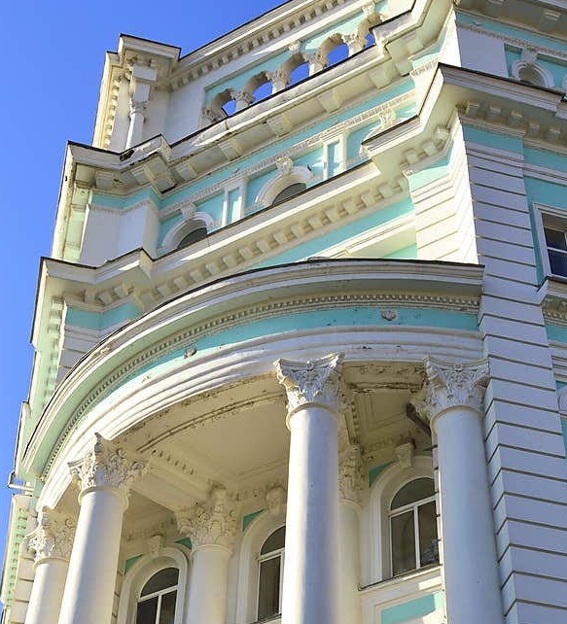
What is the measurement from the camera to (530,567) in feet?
63.7

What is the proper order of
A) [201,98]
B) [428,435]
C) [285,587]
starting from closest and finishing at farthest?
[285,587], [428,435], [201,98]

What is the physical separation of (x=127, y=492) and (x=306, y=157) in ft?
33.6

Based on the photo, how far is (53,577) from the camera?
25.5 meters

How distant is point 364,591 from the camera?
22660mm

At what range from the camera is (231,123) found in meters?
33.0

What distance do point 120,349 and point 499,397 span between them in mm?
7486

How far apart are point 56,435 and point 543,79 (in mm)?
13110

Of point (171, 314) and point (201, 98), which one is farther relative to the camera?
point (201, 98)

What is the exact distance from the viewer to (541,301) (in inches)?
921

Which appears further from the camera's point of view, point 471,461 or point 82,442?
point 82,442

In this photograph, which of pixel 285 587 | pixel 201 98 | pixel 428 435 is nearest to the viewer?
pixel 285 587

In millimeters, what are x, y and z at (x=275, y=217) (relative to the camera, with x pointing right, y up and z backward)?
(-169, 2078, -29089)

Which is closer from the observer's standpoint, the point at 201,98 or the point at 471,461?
the point at 471,461

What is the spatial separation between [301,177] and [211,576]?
10.1m

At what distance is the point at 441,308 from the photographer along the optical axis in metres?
23.3

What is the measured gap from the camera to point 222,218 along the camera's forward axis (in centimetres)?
3143

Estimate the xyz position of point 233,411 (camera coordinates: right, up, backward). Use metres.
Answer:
(-0.90, -1.81, -24.16)

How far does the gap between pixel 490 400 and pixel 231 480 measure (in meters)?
6.51

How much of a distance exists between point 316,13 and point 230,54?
268 centimetres

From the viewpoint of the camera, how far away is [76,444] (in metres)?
25.6

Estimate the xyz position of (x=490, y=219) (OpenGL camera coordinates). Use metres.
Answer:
(3.89, 1.74, -24.77)

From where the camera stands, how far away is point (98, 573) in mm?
22994
